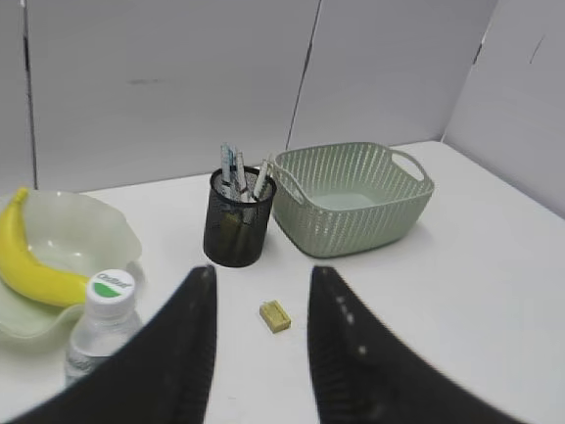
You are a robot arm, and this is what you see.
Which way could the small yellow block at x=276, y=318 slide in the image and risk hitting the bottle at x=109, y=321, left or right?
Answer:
Left
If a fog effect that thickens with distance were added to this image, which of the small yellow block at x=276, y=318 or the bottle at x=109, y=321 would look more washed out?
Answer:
The small yellow block
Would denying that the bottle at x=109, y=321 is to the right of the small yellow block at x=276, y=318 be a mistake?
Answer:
No
